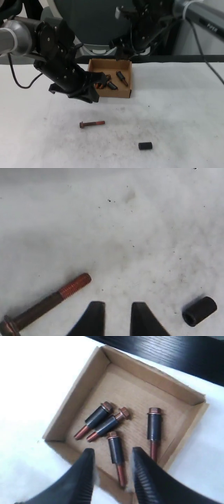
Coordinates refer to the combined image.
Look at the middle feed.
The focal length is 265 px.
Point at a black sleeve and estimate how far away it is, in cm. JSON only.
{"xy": [199, 310], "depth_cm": 26.8}
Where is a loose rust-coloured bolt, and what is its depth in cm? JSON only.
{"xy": [45, 307], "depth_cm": 18.7}
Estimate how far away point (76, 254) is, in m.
0.21
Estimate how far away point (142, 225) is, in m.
0.24
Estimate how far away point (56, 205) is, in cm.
20.0
